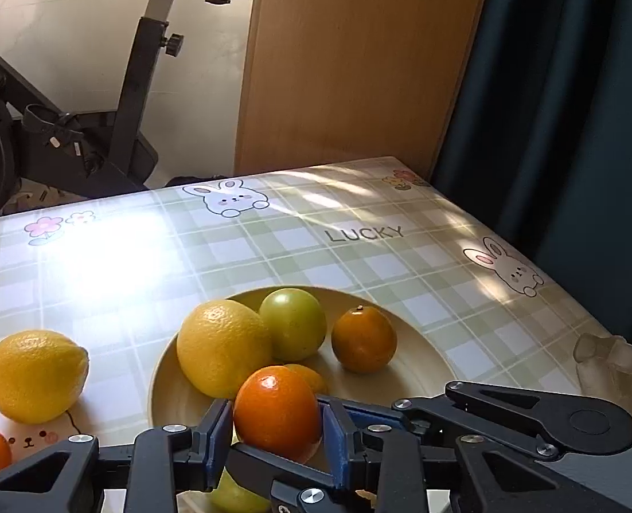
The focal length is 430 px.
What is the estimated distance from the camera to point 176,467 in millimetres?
91

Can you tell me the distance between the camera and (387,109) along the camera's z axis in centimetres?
59.9

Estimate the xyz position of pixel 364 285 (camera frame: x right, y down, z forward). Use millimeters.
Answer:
(42, 24, 369)

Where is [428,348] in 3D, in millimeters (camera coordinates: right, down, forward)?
(78, 62, 284)

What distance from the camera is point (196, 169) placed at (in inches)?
51.14

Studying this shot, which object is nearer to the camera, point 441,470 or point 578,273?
point 441,470

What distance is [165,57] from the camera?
1087mm

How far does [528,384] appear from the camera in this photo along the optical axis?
0.306 metres

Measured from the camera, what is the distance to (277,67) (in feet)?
1.826

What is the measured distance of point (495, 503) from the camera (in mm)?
63

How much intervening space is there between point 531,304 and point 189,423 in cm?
34.3

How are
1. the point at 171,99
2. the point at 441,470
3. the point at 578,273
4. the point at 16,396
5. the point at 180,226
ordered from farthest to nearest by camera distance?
the point at 171,99 > the point at 578,273 > the point at 180,226 > the point at 16,396 > the point at 441,470

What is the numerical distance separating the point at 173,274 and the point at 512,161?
473 millimetres

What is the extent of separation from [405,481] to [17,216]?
44.4cm

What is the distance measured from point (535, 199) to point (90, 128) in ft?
3.075

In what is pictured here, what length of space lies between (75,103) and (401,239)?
1139 mm

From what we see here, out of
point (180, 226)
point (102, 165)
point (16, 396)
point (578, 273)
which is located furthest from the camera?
point (102, 165)

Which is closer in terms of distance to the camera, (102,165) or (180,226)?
(180,226)

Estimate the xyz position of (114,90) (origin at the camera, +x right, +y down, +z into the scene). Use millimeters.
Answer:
(-582, -513, 1115)

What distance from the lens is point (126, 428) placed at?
0.717 feet

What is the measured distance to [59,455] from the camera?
0.075 meters

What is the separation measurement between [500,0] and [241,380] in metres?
0.583
